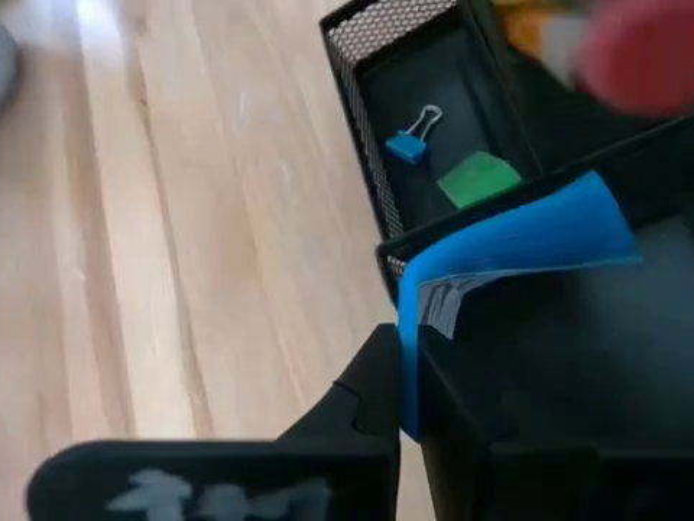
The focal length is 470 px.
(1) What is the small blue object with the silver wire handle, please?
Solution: A binder clip
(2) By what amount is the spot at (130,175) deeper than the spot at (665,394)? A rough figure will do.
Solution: around 131 mm
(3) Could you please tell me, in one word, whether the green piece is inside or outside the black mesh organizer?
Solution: Inside
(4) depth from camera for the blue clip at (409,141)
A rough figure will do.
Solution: around 190 mm
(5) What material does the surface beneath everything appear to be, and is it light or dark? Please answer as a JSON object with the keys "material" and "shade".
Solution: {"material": "wood", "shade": "light"}
